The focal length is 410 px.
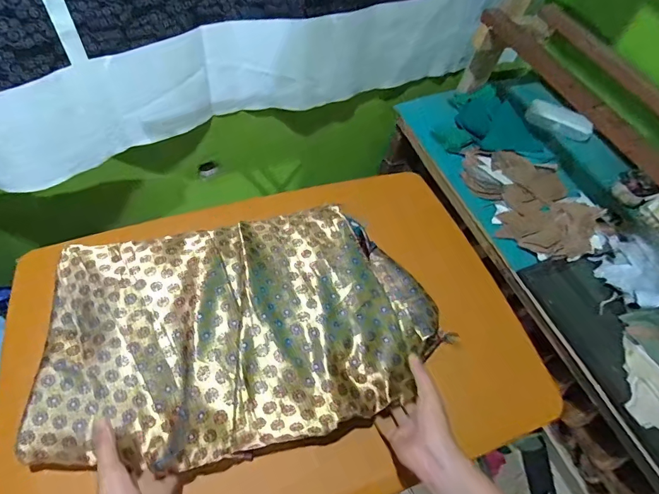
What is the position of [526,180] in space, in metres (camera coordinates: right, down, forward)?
(0.439, -0.155, 0.971)

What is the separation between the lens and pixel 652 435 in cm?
71.9

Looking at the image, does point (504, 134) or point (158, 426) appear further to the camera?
point (504, 134)

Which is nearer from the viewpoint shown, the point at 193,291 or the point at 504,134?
the point at 193,291

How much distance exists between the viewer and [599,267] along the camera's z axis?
0.86m

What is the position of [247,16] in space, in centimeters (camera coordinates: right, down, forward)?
(-16.1, -44.8, 74.8)

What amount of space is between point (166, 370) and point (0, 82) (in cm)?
53.1

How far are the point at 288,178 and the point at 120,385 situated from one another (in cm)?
85.4

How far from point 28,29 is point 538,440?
4.941 ft

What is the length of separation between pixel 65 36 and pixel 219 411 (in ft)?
2.05

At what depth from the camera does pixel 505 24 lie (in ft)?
2.85

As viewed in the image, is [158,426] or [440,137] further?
[440,137]

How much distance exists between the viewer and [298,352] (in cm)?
50.0

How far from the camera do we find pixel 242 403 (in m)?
0.47

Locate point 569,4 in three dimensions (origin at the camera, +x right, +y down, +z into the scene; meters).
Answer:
(0.626, -0.646, 1.114)

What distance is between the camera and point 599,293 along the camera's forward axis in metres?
0.84

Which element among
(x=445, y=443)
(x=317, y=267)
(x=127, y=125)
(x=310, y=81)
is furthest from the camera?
(x=310, y=81)

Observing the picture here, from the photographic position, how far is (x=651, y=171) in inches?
27.62

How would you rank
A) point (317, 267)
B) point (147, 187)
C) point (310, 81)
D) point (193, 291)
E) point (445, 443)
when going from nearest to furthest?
point (445, 443)
point (193, 291)
point (317, 267)
point (310, 81)
point (147, 187)

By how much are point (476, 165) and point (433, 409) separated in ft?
2.12

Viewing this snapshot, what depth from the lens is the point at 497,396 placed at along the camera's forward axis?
31.21 inches

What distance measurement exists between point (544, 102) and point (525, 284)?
485 mm

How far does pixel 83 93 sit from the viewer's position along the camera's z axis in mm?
686
